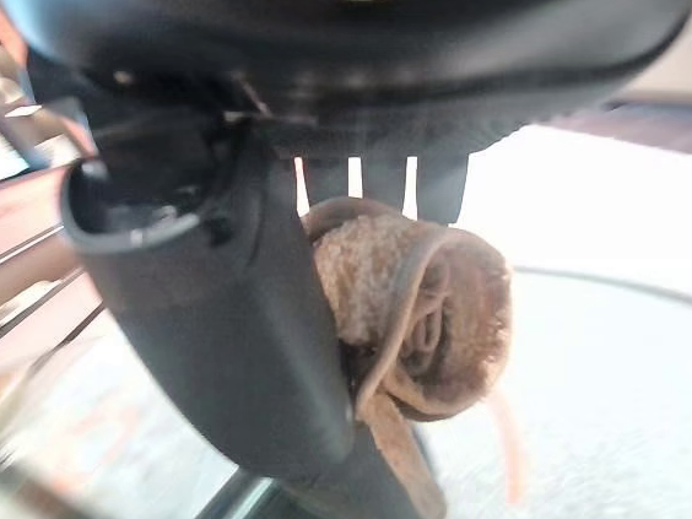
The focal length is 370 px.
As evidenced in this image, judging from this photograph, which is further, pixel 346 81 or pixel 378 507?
pixel 378 507

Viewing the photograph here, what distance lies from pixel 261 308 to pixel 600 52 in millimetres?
63

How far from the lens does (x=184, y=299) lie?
62mm

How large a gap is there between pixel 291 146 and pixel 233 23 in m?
0.022

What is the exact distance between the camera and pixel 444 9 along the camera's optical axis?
4.3 cm

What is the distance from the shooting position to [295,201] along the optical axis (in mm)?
71

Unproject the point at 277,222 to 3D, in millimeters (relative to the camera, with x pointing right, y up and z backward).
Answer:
(-12, 6, -65)

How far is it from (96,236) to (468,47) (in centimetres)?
5.9

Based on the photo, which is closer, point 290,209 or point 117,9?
point 117,9

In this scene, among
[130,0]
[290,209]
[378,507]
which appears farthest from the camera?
[378,507]

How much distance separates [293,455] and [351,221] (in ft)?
0.189

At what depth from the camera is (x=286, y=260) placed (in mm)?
68

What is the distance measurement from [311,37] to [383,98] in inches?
0.53

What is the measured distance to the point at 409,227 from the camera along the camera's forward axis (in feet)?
0.292

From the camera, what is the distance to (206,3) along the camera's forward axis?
1.64 inches

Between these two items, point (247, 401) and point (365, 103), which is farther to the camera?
point (247, 401)

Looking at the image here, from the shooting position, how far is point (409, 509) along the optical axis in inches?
4.73

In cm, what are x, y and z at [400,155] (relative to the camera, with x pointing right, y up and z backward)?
(1.1, 2.0, -7.2)

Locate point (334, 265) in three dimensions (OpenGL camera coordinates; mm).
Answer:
(-3, -1, -85)

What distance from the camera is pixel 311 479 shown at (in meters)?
0.093

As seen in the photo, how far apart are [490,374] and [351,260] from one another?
44 millimetres

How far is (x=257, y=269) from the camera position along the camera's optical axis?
0.206 ft

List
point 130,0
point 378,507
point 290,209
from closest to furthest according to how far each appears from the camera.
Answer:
point 130,0, point 290,209, point 378,507
